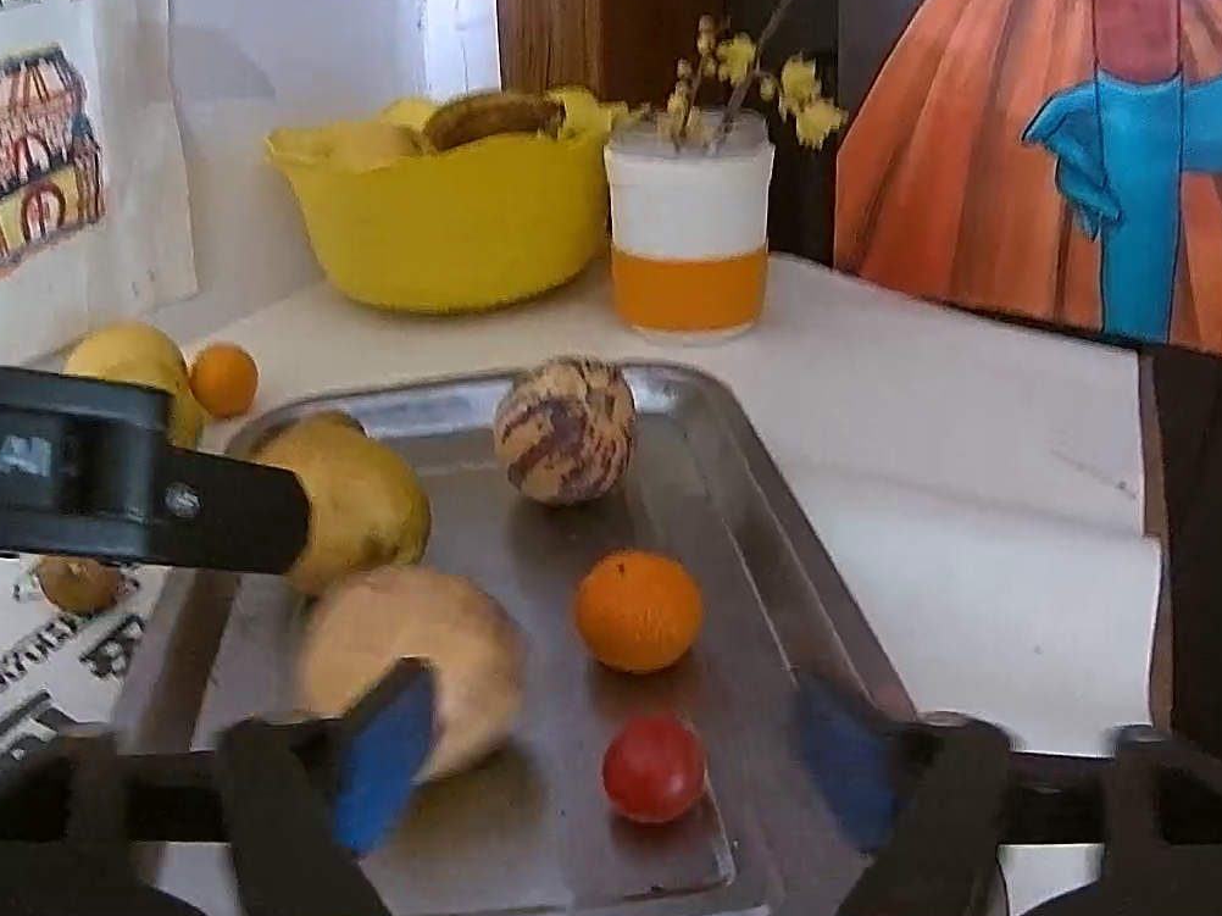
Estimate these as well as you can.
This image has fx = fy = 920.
> Quick one: tapping the striped melon at (403,619) to move it nearer the red tomato at (655,769). right or left side, as seen in the image?
left
> Working left-to-right across the frame, which of the red tomato at (655,769) and the striped melon at (403,619) gets handled last, the red tomato at (655,769) or the striped melon at (403,619)?
the red tomato
> Would the yellow mango at (359,500) get closer to the centre if the camera's view shifted left?
yes
